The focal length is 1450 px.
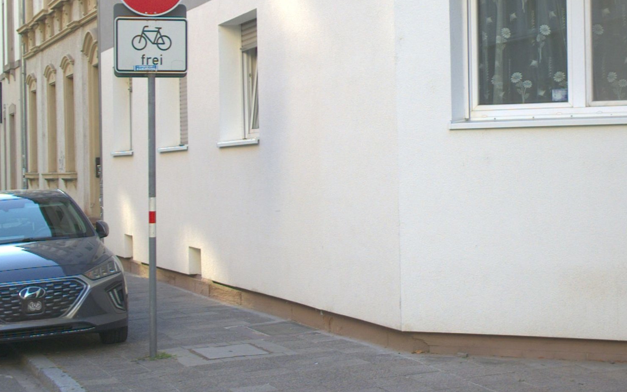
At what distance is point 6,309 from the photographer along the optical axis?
12.2 meters

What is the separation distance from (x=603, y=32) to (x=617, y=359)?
7.80 ft

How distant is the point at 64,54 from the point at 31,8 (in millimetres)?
4957

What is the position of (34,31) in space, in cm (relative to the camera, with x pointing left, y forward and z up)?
(632, 3270, 370)

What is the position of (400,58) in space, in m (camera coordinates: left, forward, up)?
(-0.67, 11.11, 1.05)

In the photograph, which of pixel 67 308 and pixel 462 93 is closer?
pixel 462 93

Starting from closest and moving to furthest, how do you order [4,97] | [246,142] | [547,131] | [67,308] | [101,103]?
[547,131]
[67,308]
[246,142]
[101,103]
[4,97]

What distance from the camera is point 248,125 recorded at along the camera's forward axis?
16218mm

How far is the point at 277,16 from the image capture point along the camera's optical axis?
14370mm

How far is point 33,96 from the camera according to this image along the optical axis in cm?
3396

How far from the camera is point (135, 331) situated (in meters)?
13.0

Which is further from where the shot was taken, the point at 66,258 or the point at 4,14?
the point at 4,14

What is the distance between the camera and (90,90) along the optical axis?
1044 inches

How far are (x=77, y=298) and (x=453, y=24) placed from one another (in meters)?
4.05

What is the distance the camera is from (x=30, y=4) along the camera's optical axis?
112 ft

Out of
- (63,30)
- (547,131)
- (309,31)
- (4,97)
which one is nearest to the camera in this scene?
(547,131)

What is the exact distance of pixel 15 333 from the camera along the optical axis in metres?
12.2

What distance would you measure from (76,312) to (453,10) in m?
4.17

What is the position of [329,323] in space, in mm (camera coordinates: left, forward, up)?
(-145, 13271, -1156)

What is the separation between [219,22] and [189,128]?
2819 mm

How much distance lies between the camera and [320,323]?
1357 cm

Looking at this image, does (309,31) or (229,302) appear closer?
(309,31)

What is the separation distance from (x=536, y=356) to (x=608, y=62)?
2226 millimetres
